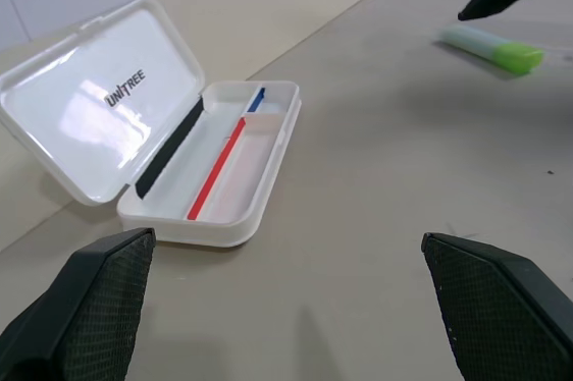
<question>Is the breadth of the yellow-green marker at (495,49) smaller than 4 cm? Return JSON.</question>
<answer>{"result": true}</answer>
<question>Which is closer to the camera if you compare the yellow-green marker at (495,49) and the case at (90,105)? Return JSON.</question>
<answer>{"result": "case"}</answer>
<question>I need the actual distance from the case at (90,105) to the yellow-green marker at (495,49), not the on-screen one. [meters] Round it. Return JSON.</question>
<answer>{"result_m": 0.38}</answer>
